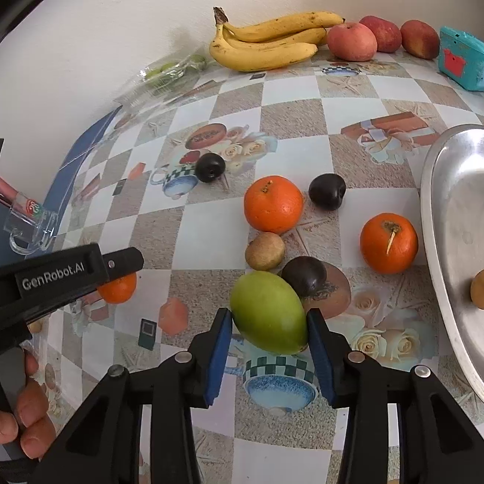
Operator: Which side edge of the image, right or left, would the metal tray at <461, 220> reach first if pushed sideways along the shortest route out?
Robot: Right.
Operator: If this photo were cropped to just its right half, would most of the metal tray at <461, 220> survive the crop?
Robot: Yes.
